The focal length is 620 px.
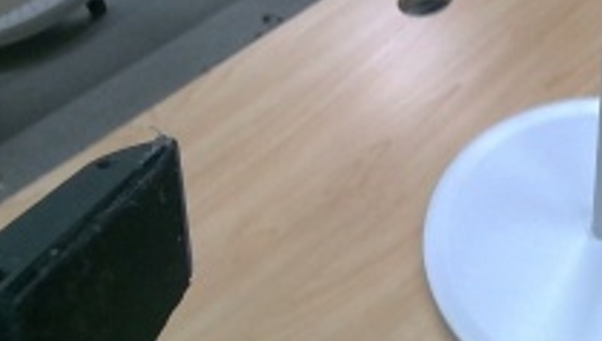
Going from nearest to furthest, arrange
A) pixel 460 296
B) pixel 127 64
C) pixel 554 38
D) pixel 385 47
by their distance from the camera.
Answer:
pixel 460 296, pixel 554 38, pixel 385 47, pixel 127 64

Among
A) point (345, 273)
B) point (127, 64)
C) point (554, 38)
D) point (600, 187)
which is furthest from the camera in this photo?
point (127, 64)

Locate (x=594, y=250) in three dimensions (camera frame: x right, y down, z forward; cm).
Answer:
(15.9, 4.4, 32.0)

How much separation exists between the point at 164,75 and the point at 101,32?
34.1 cm

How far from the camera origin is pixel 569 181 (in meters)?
0.353

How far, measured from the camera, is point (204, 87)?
52.9cm

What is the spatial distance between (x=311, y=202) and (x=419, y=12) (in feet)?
0.681

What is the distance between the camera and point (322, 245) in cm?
39.2

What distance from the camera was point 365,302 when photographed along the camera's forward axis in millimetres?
357

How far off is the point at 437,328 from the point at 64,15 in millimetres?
1708

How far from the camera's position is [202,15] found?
172.4 centimetres

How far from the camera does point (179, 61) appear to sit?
1611mm

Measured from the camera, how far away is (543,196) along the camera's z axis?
353 mm

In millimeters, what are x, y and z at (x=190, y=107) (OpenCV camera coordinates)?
(-86, -51, 517)

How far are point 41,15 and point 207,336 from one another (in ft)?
5.244

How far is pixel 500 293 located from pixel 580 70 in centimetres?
19.3

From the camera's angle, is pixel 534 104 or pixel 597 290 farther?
pixel 534 104

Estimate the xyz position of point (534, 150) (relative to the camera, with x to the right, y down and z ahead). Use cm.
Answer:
(14.7, -1.2, 37.6)

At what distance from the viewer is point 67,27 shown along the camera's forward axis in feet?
6.162

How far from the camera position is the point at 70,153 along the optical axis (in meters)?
1.496

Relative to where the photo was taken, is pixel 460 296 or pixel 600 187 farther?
pixel 460 296

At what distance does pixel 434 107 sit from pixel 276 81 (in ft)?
0.447
